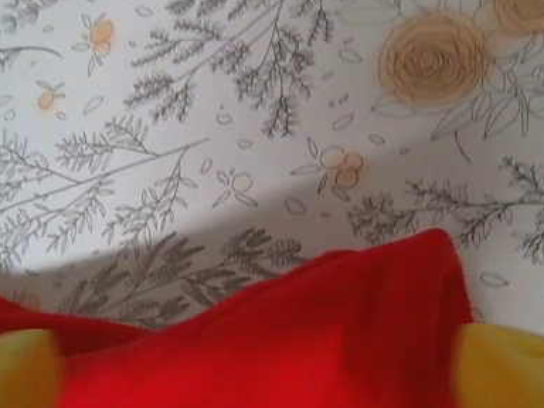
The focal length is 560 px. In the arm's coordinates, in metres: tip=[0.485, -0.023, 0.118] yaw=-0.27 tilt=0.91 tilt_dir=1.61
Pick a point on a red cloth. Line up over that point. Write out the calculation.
Red cloth: at (310, 377)
Going straight down, the gripper lands at: (320, 360)
Gap right in the image ≈ -0.002 m
Gap up in the image ≈ -0.003 m
Image right, in the arm's axes = (cos(yaw), sin(yaw)) = (cos(-0.27), sin(-0.27)) = (0.964, -0.267)
Image up, in the arm's axes = (-sin(yaw), cos(yaw)) = (0.267, 0.964)
Move = gap right · image right + gap up · image up = -0.002 · (0.964, -0.267) + (-0.003) · (0.267, 0.964) = (-0.003, -0.002) m
Target = tip + move = (0.485, -0.023) + (-0.003, -0.002) = (0.482, -0.025) m
Distance to move = √((-0.003)² + (-0.002)²) = 0.004 m
Lined up to begin with (within 0.02 m)? 0.004 < 0.02, so yes
